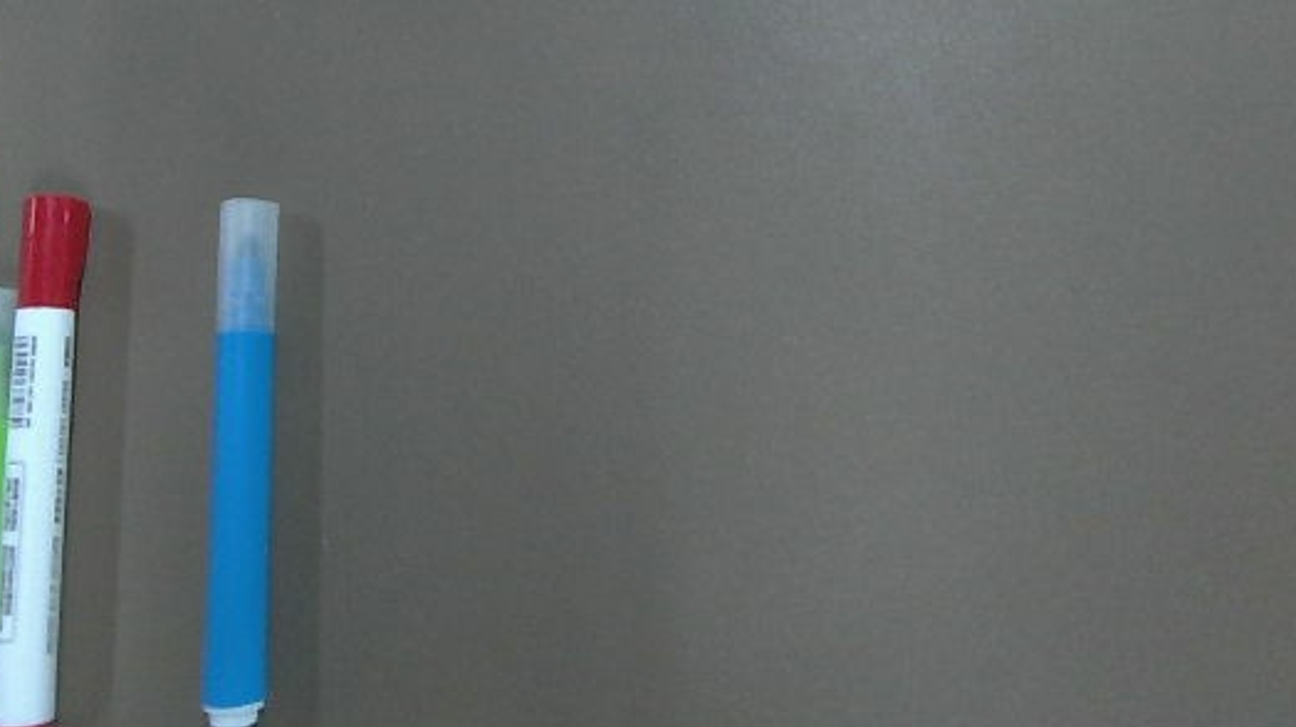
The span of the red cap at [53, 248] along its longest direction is 0.030 m.
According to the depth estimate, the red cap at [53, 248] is 0.310 m from the camera.
